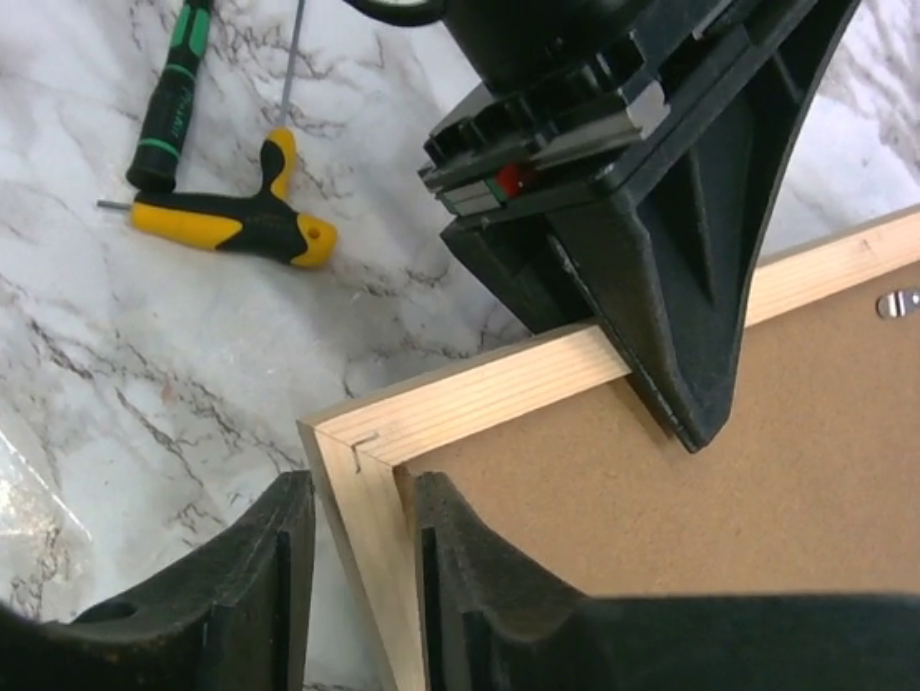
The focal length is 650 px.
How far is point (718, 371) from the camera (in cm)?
16.8
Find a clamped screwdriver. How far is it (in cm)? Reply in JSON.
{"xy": [261, 225], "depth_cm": 25.1}
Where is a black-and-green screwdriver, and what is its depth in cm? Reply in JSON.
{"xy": [165, 125], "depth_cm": 24.8}
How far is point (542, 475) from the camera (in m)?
0.17
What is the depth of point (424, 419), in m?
0.16
